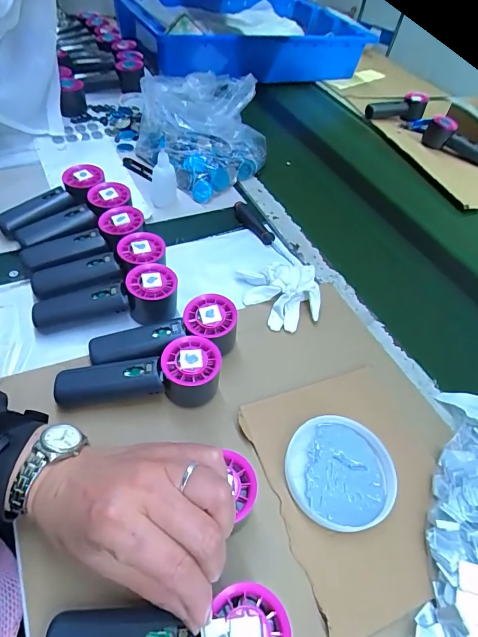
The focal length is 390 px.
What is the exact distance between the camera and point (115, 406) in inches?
15.26

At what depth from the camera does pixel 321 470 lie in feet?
1.200

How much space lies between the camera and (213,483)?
23.1 cm

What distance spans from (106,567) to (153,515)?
0.050 metres

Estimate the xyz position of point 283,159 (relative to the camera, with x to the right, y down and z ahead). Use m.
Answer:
(0.087, -0.314, 0.761)

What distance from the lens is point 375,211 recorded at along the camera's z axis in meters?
0.764

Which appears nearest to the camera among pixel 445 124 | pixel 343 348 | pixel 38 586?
pixel 38 586

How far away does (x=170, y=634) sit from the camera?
254 mm

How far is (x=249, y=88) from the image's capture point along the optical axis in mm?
690

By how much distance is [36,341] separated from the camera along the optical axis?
16.75 inches

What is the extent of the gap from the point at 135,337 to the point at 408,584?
33.3cm

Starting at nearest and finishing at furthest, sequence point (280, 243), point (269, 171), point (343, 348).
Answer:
1. point (343, 348)
2. point (280, 243)
3. point (269, 171)

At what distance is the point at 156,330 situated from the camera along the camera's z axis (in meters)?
0.414

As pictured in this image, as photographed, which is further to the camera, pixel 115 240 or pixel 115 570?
pixel 115 240

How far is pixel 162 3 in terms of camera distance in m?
0.938

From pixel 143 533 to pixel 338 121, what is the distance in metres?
1.069

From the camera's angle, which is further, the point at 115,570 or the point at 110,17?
the point at 110,17

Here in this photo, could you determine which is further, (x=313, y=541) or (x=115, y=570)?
(x=313, y=541)

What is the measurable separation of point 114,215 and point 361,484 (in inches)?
16.60

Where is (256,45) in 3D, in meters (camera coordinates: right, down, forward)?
(0.041, -0.643, 0.908)

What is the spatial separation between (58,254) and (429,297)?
70.8cm

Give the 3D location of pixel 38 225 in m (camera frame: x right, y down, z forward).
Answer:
(-0.263, -0.122, 0.507)

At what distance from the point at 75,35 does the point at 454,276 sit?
43.56 inches
